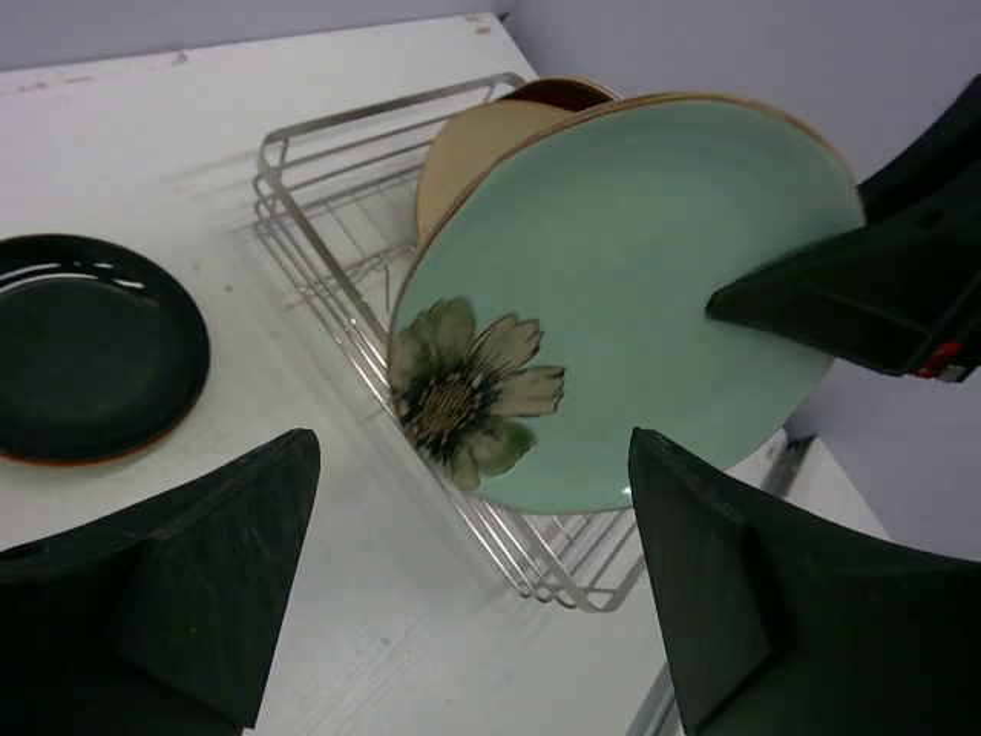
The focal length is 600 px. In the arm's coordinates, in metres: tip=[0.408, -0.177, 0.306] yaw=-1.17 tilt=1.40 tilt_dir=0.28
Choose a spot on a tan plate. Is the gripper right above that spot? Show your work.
Tan plate: pixel (475, 154)
Spot straight below the gripper: (220, 588)
Gap right in the picture ≈ 0.108 m
Gap up in the picture ≈ 0.332 m
Picture right, in the arm's axes = (cos(yaw), sin(yaw)) = (cos(-1.17), sin(-1.17)) = (0.390, -0.921)
Picture up, in the arm's axes = (-sin(yaw), cos(yaw)) = (0.921, 0.390)
Move = gap right * picture right + gap up * picture up = 0.108 * (0.390, -0.921) + 0.332 * (0.921, 0.390) = (0.348, 0.030) m
Goal = tip + move = (0.408, -0.177) + (0.348, 0.030) = (0.756, -0.147) m
Length of the move = sqrt(0.348^2 + 0.030^2) = 0.349 m
Lined up (within 0.02 m)? 0.349 >= 0.02, so no
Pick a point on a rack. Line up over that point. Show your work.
Rack: pixel (331, 200)
Spot straight below the gripper: (220, 588)
Gap right in the picture ≈ 0.027 m
Gap up in the picture ≈ 0.331 m
Picture right, in the arm's axes = (cos(yaw), sin(yaw)) = (cos(-1.17), sin(-1.17)) = (0.390, -0.921)
Picture up, in the arm's axes = (-sin(yaw), cos(yaw)) = (0.921, 0.390)
Move = gap right * picture right + gap up * picture up = 0.027 * (0.390, -0.921) + 0.331 * (0.921, 0.390) = (0.315, 0.104) m
Goal = tip + move = (0.408, -0.177) + (0.315, 0.104) = (0.723, -0.073) m
Length of the move = sqrt(0.315^2 + 0.104^2) = 0.332 m
Lined up to begin with (within 0.02 m)? 0.332 >= 0.02, so no
